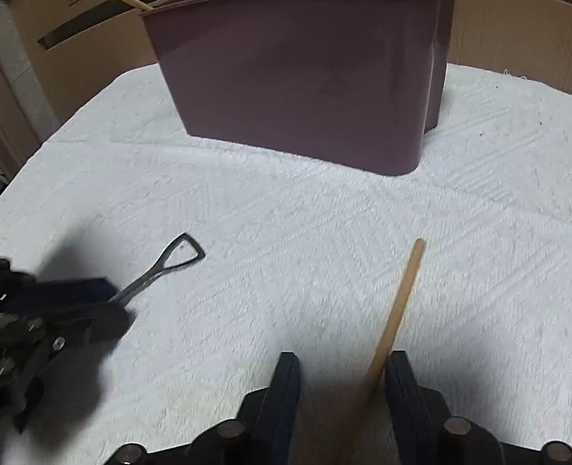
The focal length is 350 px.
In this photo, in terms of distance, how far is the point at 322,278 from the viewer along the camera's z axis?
0.149 m

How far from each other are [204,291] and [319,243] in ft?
0.193

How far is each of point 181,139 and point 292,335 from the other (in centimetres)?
18.4

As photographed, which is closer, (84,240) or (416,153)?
(416,153)

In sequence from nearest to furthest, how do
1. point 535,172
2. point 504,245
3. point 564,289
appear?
point 564,289 < point 504,245 < point 535,172

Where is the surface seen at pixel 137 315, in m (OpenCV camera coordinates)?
(-0.074, 0.038, 0.155)

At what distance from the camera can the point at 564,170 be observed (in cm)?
16.6

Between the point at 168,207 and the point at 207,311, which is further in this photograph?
the point at 168,207

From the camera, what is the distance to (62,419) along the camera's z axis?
12.5 centimetres

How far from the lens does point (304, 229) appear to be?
169 mm

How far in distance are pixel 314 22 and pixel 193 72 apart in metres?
0.094

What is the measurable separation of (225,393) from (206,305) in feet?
0.139

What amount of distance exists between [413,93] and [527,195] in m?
0.088

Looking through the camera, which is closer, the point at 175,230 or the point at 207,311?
the point at 207,311

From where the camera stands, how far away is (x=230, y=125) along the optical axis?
0.728ft

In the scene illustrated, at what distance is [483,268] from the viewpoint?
0.445ft

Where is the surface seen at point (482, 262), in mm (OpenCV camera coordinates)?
(88, 12, 138)

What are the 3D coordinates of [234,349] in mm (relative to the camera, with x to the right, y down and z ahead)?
(-22, 47, 135)

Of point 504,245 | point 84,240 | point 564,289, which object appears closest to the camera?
point 564,289

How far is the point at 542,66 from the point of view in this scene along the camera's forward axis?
0.781ft

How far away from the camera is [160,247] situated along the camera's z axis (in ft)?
0.596

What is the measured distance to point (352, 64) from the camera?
14.7 centimetres

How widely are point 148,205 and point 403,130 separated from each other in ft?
0.512
